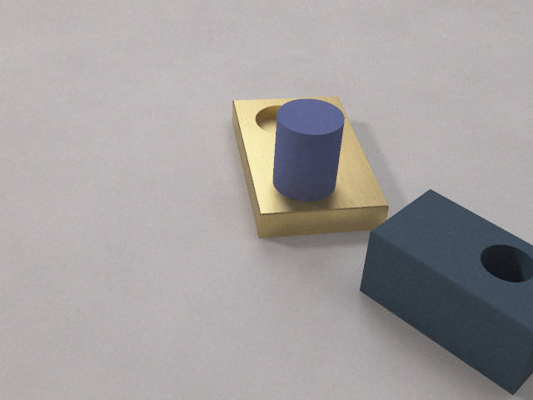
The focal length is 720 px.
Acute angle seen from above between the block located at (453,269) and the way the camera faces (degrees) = 48°
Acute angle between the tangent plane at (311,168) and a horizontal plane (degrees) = 90°
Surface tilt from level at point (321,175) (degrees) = 90°
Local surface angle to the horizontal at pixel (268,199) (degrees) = 0°
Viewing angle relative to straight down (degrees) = 51°
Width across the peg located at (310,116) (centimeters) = 3 centimeters
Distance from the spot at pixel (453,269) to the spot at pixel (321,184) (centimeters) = 7 centimeters
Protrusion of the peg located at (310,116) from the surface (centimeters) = 3 centimeters
